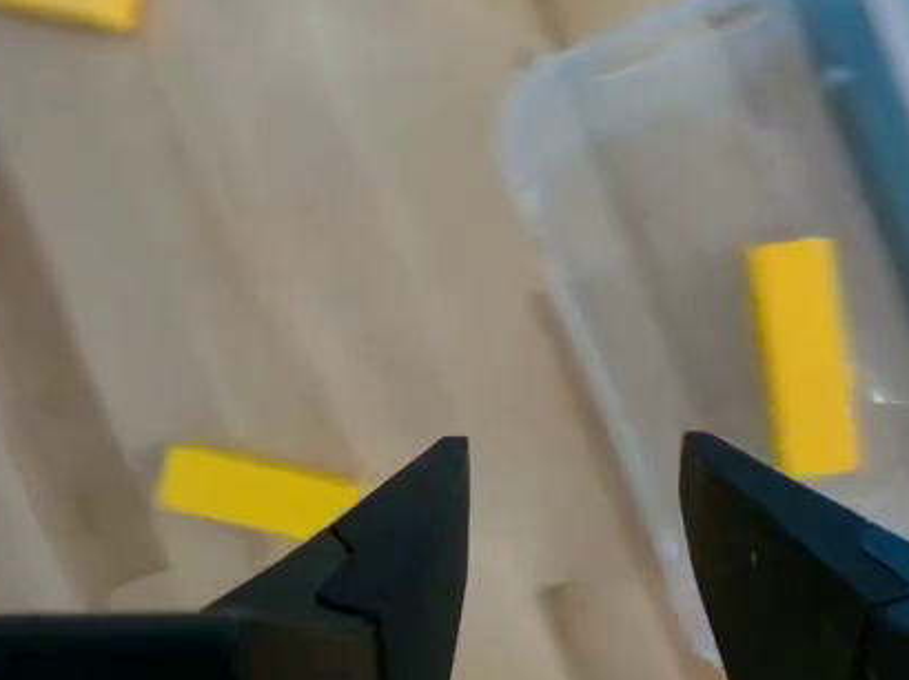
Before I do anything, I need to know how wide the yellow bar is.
It measures about 1.3 inches.
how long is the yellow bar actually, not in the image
That's around 3.5 inches.
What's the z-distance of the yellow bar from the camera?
Roughly 10.7 inches from the viewpoint.
